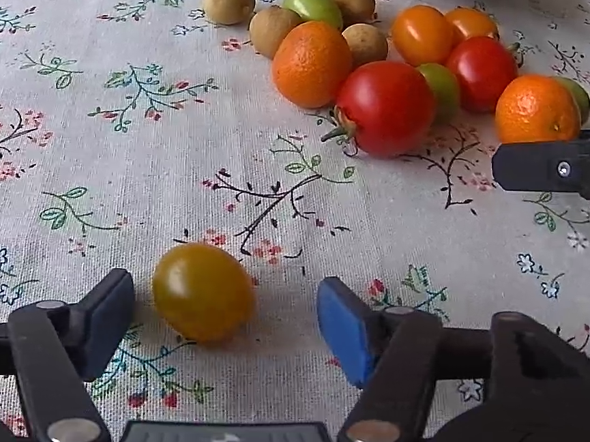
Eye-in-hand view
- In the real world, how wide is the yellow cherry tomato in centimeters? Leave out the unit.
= 3.1
